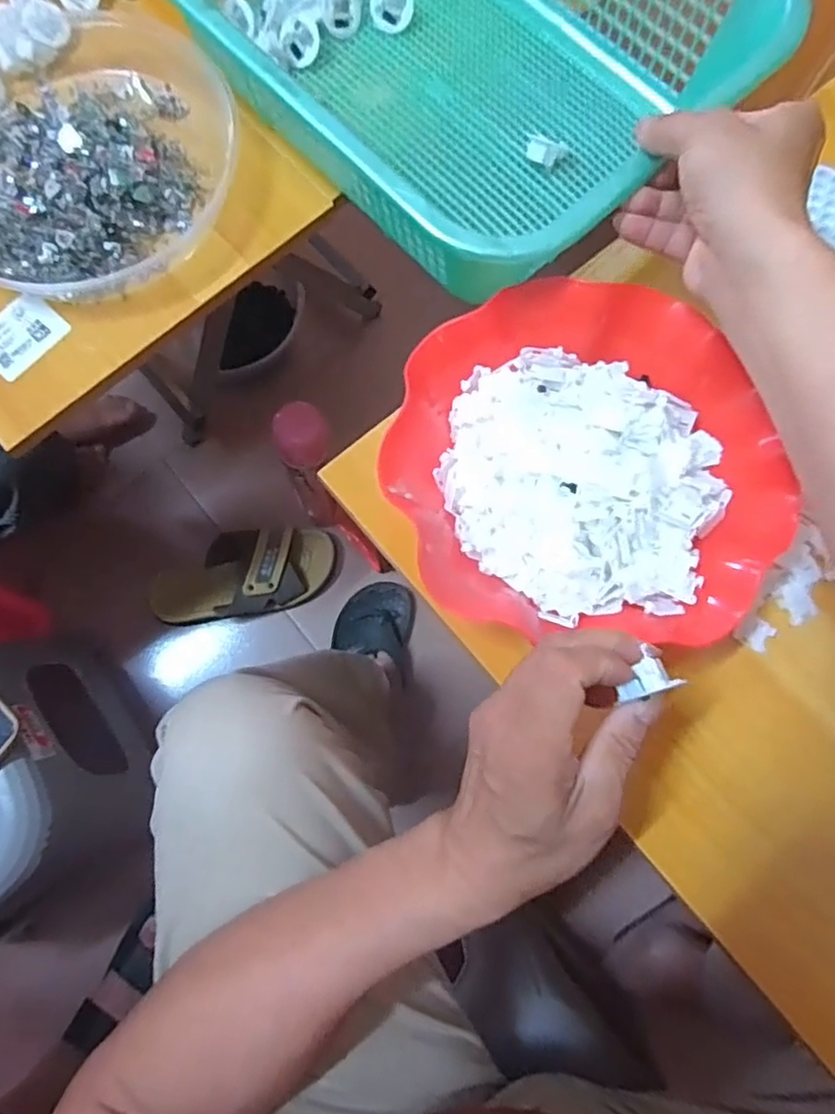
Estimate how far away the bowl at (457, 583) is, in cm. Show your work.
Endpoints: (377, 480), (797, 480)
Physical size: about 25.9 cm
Apparent size = 797 - 377 = 420 px
Focal length: about 640 px
Depth = focal length * physical size / apparent size = 640 * 25.9 / 420 = 39.5 cm
